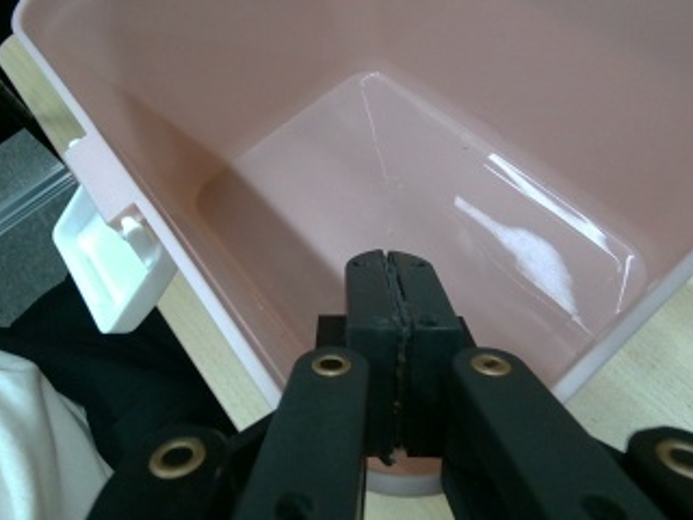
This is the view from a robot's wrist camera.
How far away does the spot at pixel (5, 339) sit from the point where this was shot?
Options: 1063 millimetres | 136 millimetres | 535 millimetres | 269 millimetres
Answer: 269 millimetres
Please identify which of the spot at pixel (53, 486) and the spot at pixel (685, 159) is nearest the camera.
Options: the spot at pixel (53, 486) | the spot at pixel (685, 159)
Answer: the spot at pixel (685, 159)
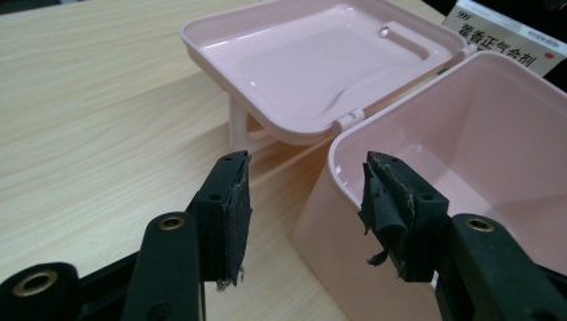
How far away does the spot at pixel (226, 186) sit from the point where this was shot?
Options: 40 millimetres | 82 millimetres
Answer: 82 millimetres
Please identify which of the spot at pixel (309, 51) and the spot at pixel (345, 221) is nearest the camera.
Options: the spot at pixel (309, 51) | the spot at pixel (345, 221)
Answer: the spot at pixel (345, 221)
